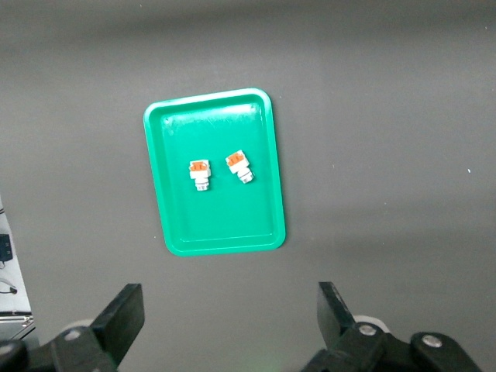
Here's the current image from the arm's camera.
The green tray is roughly 0.264 m across.
